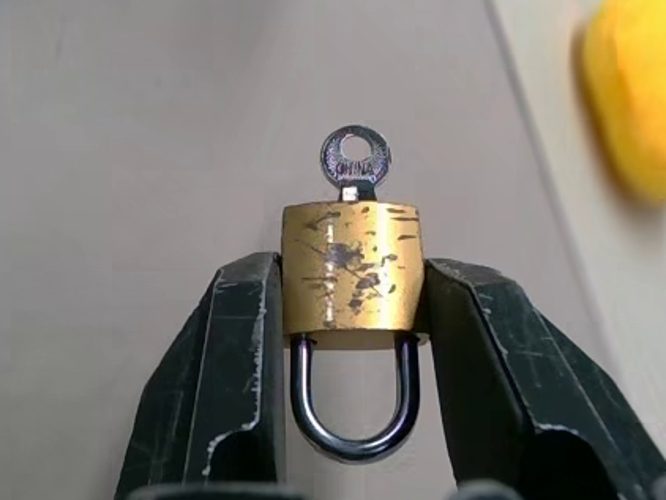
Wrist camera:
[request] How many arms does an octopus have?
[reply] Eight arms
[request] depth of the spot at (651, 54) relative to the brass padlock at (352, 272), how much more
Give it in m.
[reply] 0.145 m
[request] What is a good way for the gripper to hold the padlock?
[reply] Squeeze its body firmly from both sides.
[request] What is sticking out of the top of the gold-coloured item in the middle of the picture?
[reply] It is a small silver key with a round head.
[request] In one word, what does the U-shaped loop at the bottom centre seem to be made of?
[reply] Metal
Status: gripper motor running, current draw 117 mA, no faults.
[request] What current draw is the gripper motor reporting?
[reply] 117 mA
